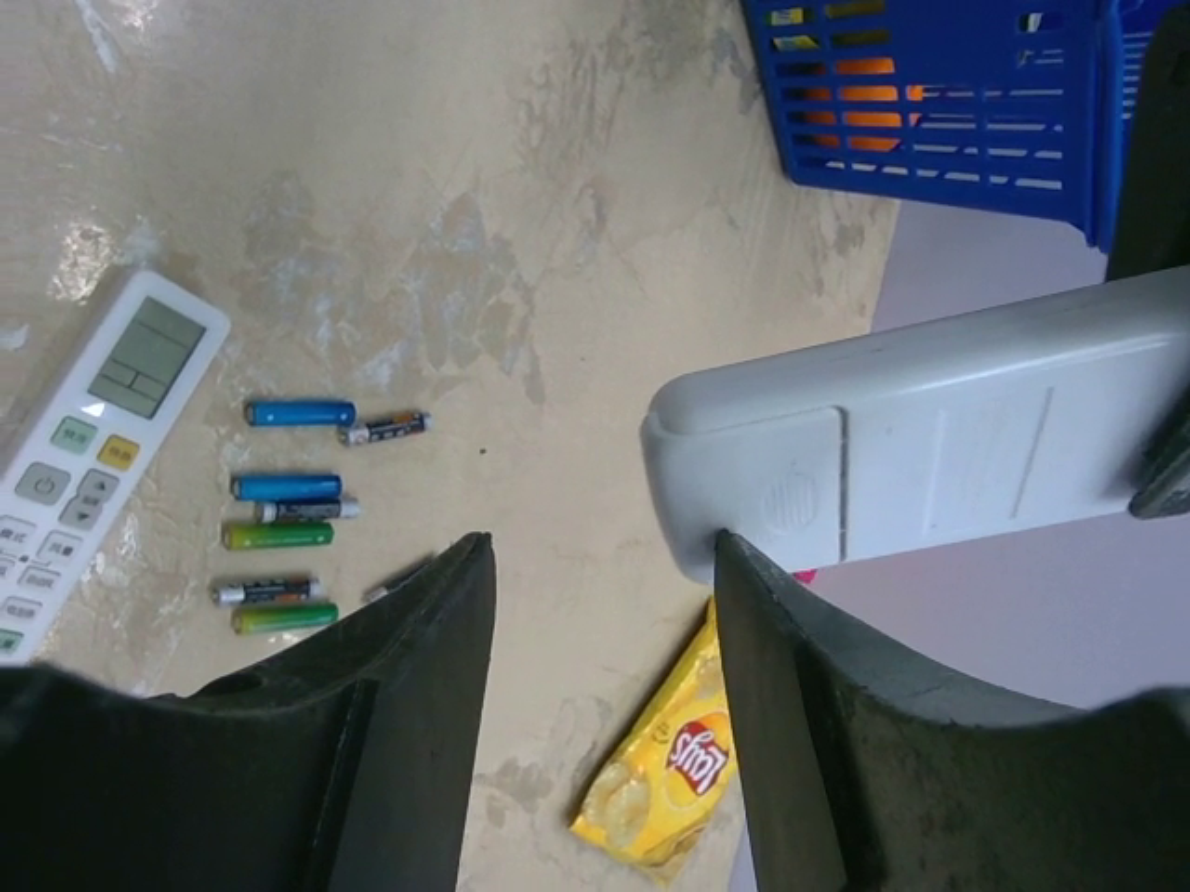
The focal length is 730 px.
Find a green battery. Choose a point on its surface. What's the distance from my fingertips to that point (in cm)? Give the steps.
Where the fingertips would meet: pixel (602, 545), depth: about 14.9 cm
Green battery: pixel (250, 621), depth: about 30.5 cm
Ahead = object depth - fingertip depth = 30.5 - 14.9 = 15.6 cm
Right of the fingertips: about -15.0 cm
Down from the fingertips: about 5.1 cm
Straight-line distance = sqrt(ahead^2 + right^2 + down^2) = sqrt(15.6^2 + (-15.0)^2 + 5.1^2) = 22.2 cm
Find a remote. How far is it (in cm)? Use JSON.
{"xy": [84, 446], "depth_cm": 23.8}
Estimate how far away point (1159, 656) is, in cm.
50.5
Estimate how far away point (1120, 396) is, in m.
0.126
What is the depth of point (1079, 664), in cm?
53.5
